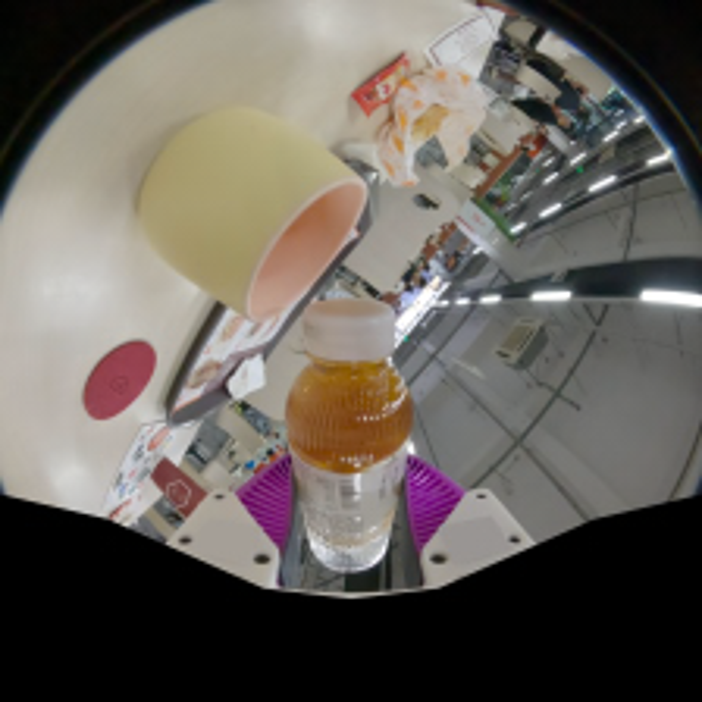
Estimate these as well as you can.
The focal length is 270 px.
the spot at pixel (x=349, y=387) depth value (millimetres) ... 96
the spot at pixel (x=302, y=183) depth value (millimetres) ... 80
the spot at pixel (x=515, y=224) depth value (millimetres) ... 6116
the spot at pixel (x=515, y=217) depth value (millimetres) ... 6100
